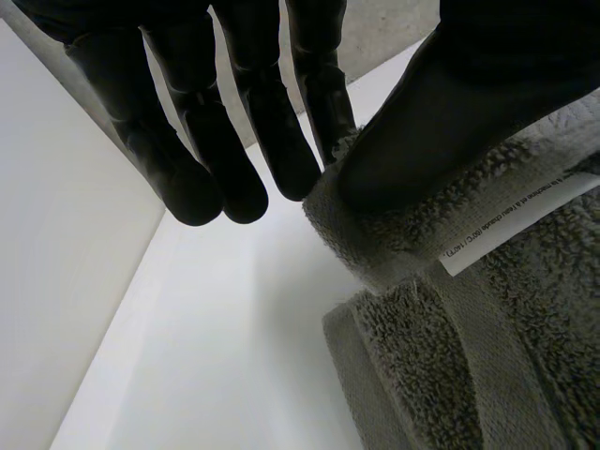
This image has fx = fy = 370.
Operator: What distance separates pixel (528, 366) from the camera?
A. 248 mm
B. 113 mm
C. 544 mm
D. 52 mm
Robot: B. 113 mm
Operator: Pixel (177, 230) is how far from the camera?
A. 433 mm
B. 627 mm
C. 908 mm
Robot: A. 433 mm
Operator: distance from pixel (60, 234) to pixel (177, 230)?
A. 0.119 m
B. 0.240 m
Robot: A. 0.119 m
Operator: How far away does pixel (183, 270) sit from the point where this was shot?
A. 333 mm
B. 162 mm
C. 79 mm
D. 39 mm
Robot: A. 333 mm
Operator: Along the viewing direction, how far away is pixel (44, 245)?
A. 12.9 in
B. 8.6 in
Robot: A. 12.9 in
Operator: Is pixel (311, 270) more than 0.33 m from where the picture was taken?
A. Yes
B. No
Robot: B. No
